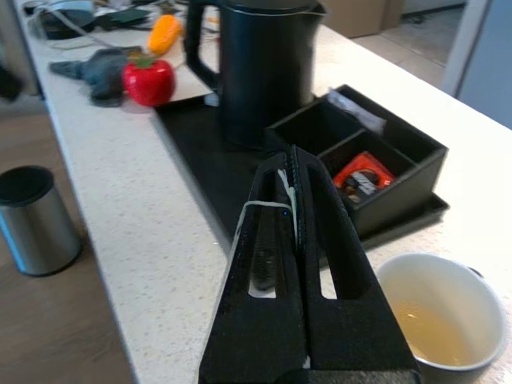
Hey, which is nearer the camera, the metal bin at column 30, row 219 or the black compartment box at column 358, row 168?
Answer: The black compartment box.
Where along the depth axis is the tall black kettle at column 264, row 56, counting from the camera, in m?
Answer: 0.503 metres.
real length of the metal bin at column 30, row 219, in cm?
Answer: 39.2 centimetres.
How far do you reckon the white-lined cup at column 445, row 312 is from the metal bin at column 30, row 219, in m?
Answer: 1.357 metres.
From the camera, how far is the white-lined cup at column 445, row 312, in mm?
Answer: 312 millimetres.
